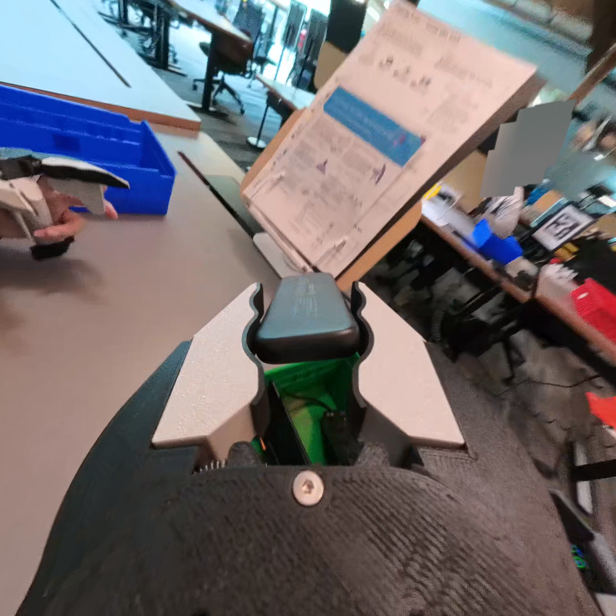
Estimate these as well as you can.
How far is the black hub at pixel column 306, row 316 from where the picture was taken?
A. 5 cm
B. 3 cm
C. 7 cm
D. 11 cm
D

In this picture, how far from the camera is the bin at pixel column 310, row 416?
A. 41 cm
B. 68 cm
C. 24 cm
A

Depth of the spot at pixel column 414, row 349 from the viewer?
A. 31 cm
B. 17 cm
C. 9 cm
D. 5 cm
C

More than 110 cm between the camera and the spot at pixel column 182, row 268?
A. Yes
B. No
B

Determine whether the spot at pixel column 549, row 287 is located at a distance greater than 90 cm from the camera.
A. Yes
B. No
A

